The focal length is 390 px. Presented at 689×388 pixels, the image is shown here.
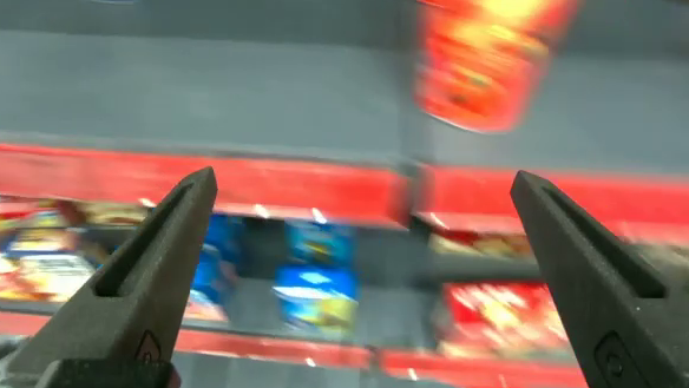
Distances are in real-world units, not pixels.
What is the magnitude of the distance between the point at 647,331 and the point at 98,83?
1.294ft

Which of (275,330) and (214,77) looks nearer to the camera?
(214,77)

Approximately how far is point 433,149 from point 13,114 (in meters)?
0.331

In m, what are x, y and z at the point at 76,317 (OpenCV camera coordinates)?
(-0.049, 0.022, 0.069)

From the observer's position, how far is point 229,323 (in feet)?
1.905

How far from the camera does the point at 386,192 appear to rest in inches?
11.08

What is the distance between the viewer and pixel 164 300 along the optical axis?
0.085 meters

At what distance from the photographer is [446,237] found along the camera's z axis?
661 mm

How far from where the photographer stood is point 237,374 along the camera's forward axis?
2.623 ft

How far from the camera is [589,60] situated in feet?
1.141

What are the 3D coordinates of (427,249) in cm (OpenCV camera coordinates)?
(14.5, 9.7, 68.1)

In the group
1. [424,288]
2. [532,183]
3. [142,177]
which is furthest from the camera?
[424,288]

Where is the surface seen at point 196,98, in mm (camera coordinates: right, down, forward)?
(-125, -81, 324)

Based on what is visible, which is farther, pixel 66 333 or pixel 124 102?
pixel 124 102

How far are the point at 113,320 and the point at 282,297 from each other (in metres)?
0.459

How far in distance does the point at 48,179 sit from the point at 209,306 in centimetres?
29.1

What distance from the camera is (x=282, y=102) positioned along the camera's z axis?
0.323m

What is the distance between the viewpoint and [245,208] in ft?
0.976

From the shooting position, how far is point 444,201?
281 mm

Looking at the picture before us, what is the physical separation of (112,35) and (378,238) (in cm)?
48.8

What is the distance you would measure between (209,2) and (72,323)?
43.2 cm

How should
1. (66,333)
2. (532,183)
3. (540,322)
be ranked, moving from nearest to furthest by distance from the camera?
(66,333) → (532,183) → (540,322)
